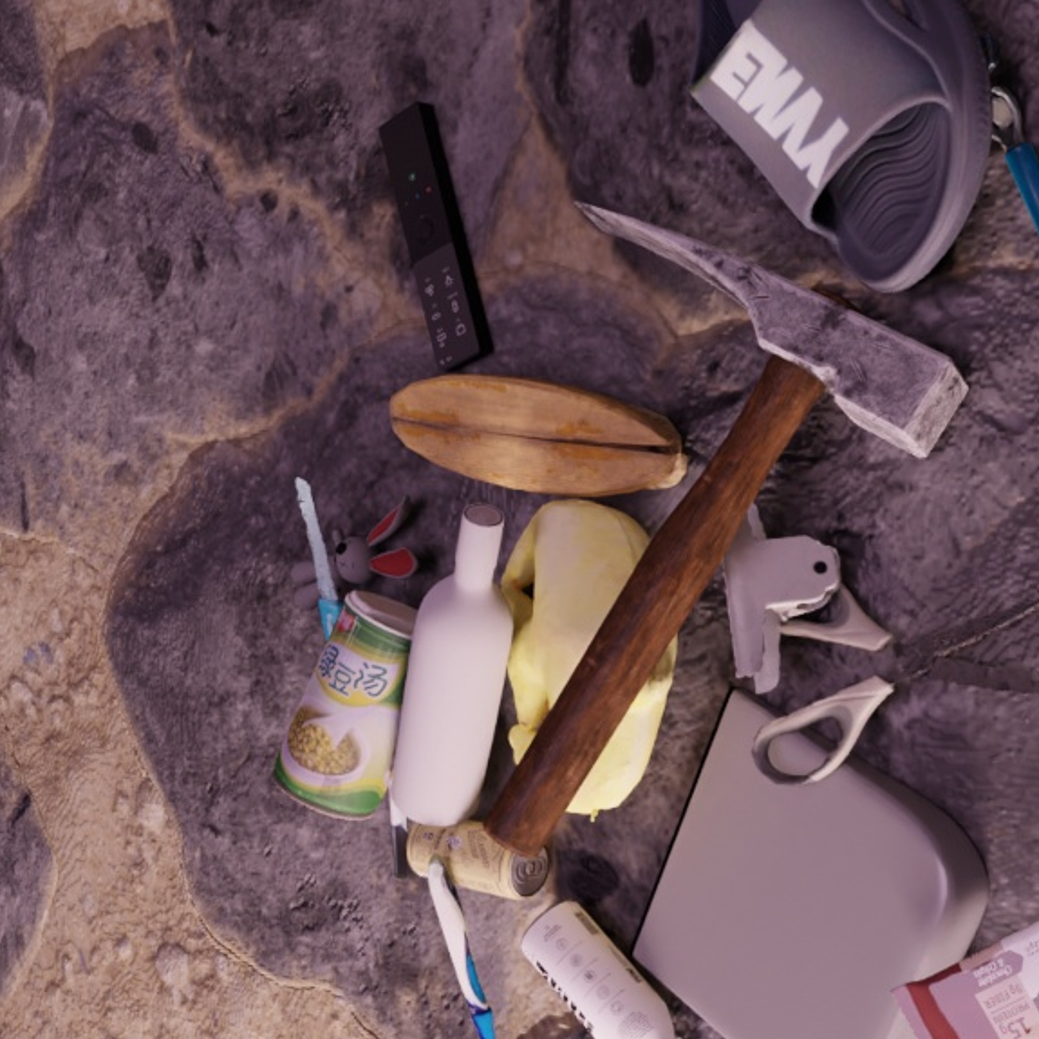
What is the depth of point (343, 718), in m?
0.927
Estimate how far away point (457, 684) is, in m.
0.870
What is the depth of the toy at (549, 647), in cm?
86.5
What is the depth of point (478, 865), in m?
0.927
